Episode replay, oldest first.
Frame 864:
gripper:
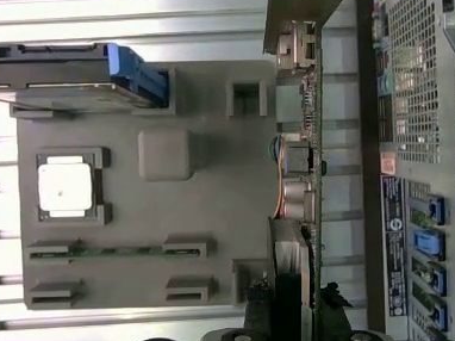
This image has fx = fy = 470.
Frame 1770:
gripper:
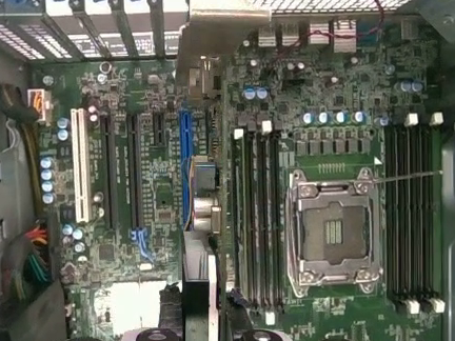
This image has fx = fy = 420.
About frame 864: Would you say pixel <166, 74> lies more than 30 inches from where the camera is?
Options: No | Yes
No
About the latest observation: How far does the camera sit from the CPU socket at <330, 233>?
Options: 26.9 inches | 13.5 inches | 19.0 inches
13.5 inches
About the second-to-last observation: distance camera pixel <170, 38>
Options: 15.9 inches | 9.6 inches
15.9 inches
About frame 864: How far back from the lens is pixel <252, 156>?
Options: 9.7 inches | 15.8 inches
15.8 inches
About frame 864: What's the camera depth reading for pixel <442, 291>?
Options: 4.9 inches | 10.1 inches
10.1 inches
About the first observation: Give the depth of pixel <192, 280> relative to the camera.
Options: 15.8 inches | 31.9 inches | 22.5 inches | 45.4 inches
15.8 inches
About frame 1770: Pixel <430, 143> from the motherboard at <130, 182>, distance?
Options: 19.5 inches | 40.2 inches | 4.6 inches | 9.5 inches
9.5 inches
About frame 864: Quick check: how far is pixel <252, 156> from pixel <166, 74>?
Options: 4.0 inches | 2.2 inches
4.0 inches
